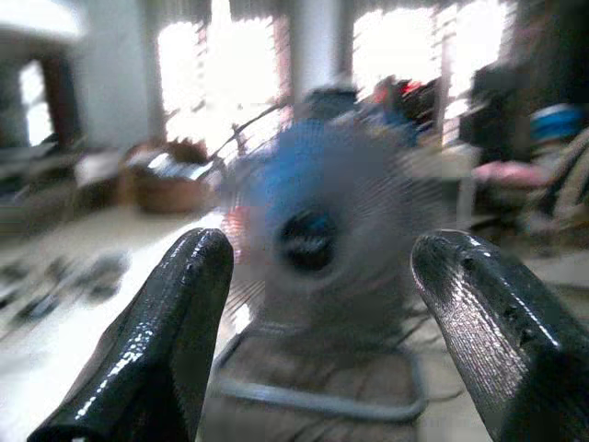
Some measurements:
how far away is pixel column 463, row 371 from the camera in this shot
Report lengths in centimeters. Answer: 7.9 cm
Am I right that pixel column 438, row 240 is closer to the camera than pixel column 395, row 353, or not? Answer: yes
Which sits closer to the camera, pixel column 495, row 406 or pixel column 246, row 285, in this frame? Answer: pixel column 495, row 406
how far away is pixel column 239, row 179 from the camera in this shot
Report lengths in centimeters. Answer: 69.6 cm
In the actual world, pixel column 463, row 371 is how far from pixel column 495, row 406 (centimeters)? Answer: 1.1 cm
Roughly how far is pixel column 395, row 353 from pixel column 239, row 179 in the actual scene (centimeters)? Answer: 51.0 cm
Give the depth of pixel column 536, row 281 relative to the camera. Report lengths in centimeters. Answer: 7.1 cm
